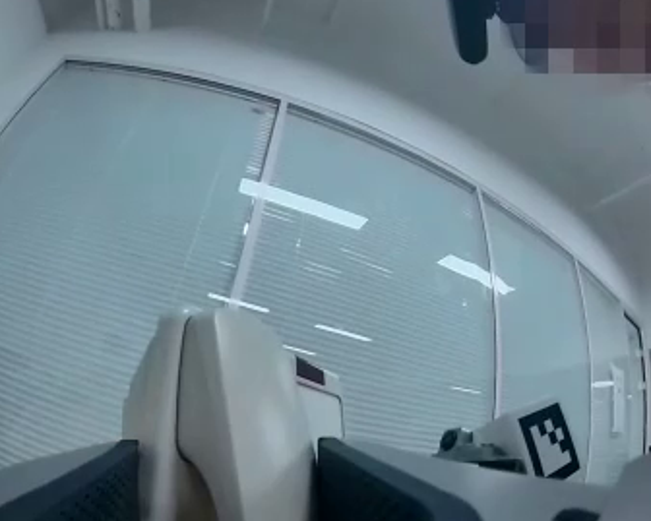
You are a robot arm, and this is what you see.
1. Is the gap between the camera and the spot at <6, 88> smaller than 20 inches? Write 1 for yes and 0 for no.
0
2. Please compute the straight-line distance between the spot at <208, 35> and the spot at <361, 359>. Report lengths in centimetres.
~181.7 centimetres
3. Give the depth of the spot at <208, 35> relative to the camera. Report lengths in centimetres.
~139.7 centimetres
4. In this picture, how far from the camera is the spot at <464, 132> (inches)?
~77.5 inches
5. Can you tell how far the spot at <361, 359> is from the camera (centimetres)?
~94.3 centimetres
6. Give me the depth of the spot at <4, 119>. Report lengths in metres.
~0.708 metres
